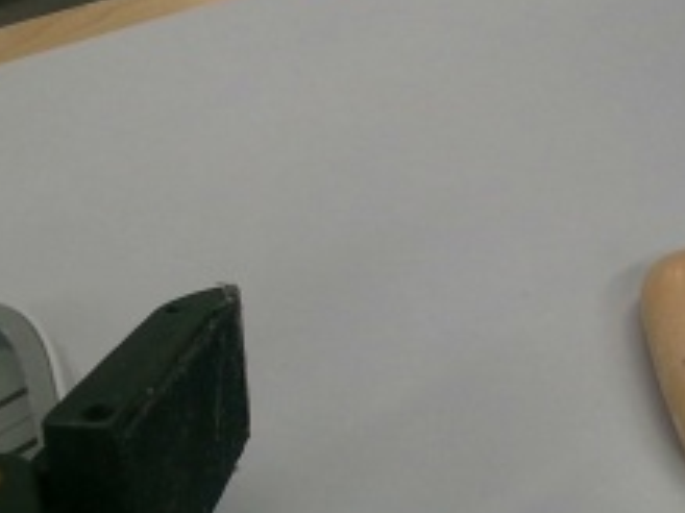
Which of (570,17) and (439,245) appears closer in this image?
(439,245)

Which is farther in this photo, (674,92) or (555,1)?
(555,1)

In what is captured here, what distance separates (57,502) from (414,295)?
18.7cm

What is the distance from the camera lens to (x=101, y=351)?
23.8cm

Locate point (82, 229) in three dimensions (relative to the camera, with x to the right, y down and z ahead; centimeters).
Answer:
(-10.1, -1.0, 27.8)

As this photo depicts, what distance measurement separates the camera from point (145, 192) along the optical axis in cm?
29.1

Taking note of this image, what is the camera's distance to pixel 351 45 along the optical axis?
36.0 cm

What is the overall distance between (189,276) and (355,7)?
0.20 metres

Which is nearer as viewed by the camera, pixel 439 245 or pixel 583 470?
pixel 583 470

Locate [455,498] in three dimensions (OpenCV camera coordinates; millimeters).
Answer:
(33, 71, 194)

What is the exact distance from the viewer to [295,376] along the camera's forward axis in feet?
0.74

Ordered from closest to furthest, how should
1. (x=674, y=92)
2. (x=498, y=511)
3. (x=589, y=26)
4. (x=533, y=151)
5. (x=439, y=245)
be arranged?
(x=498, y=511) < (x=439, y=245) < (x=533, y=151) < (x=674, y=92) < (x=589, y=26)

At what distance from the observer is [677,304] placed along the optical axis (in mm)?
210

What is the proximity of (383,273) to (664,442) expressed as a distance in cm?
11.3

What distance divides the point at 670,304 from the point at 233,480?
14.9 cm

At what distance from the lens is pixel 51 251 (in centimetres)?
27.1

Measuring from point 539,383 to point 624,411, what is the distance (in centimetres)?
2.8

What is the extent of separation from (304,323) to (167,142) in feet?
0.40

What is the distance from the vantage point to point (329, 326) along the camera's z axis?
0.785 ft

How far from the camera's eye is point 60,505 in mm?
68

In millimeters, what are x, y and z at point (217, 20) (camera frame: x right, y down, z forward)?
(-66, -127, 382)

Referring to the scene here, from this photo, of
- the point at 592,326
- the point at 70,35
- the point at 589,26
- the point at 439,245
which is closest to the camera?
the point at 592,326

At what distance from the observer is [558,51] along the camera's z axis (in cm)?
34.9
